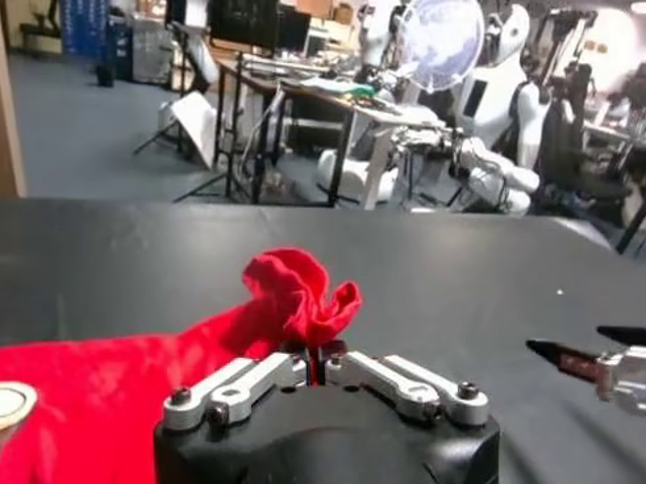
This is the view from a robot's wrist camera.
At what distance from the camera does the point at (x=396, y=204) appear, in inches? 124.4 in
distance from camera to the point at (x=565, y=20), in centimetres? 216.5 cm
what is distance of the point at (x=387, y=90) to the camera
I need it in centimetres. 256.8 cm
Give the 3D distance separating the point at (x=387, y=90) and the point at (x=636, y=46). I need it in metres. 2.249 m
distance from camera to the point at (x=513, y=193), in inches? 75.3 in
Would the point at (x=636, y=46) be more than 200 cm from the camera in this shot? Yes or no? yes
